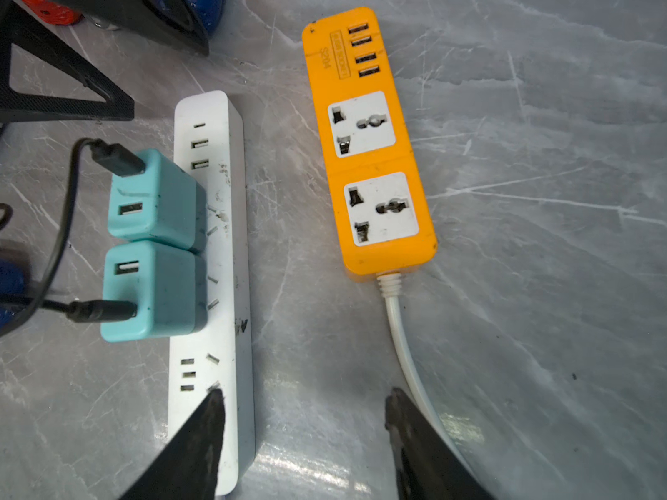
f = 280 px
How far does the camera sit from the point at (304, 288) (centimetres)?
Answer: Roughly 17.9 cm.
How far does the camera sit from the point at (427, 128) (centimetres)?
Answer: Roughly 19.4 cm.
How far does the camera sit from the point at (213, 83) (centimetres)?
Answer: Roughly 21.6 cm.
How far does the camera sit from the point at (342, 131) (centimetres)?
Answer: Roughly 16.4 cm.
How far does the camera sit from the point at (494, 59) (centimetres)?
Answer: Roughly 20.1 cm.
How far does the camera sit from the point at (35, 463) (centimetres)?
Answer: Roughly 17.0 cm.
